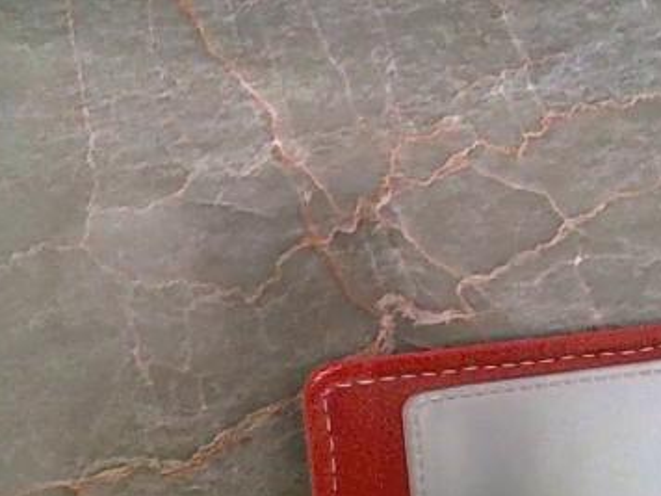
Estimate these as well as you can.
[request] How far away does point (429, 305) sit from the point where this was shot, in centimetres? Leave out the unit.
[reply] 10.9
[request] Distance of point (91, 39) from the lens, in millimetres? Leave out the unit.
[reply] 107
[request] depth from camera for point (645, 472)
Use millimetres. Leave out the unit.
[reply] 107
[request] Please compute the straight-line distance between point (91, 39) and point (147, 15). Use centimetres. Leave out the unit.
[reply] 0.9
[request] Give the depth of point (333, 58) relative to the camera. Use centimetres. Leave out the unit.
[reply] 10.9
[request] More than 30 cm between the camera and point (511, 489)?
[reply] nope
